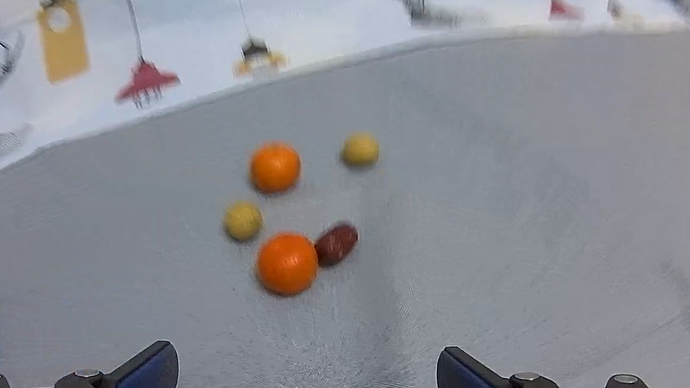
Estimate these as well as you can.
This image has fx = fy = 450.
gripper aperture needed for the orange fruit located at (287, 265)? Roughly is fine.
35 millimetres
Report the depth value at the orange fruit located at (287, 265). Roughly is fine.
254 millimetres
